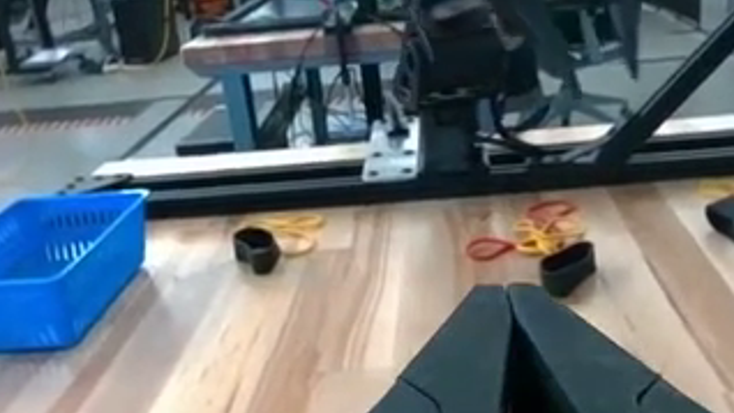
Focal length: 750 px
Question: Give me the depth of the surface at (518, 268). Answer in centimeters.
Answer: Estimated at 53.3cm.

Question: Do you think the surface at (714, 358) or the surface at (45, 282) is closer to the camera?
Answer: The surface at (714, 358) sits closer.

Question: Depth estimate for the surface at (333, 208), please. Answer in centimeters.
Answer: I'd say 68.1cm.

